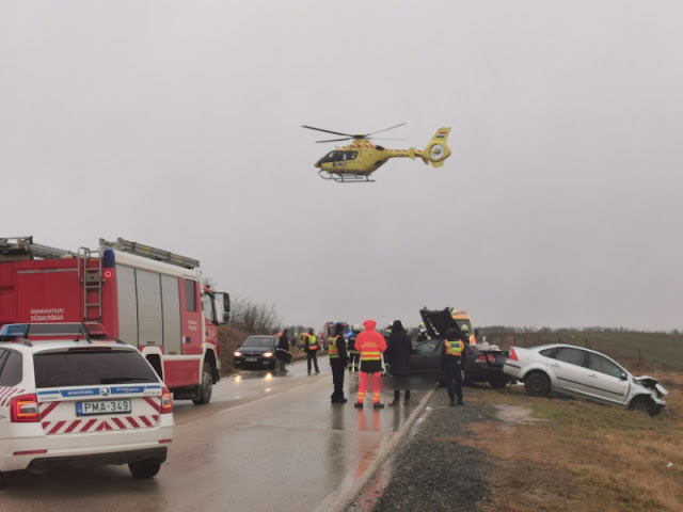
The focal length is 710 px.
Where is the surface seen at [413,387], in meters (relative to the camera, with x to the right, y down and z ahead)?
(2.03, 3.71, 20.02)

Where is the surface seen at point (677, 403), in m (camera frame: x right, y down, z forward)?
(10.13, 4.46, 21.44)

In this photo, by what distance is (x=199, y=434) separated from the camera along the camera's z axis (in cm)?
1122

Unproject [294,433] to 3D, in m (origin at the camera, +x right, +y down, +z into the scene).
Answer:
(-0.76, 2.83, 11.30)

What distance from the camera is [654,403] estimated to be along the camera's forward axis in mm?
17469

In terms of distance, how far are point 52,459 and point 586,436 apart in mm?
7909

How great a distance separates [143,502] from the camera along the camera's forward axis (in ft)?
22.2

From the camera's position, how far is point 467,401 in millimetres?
16219

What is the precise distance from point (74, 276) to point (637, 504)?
9.52 metres

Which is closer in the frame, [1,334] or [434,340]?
[1,334]

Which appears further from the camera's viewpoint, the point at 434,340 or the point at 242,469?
the point at 434,340

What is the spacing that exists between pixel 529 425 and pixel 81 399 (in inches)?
311

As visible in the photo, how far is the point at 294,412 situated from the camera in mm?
14328

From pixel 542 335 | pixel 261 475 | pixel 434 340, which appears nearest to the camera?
pixel 261 475

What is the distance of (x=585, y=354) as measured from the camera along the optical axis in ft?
58.5

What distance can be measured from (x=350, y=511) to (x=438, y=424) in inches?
238

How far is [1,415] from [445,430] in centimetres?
684

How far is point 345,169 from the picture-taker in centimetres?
3988

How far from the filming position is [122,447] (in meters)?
7.11

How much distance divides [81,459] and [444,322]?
14.8 metres

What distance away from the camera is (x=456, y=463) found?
844cm

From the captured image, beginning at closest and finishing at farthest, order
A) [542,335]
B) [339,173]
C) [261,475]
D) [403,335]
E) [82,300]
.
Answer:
[261,475]
[82,300]
[403,335]
[339,173]
[542,335]
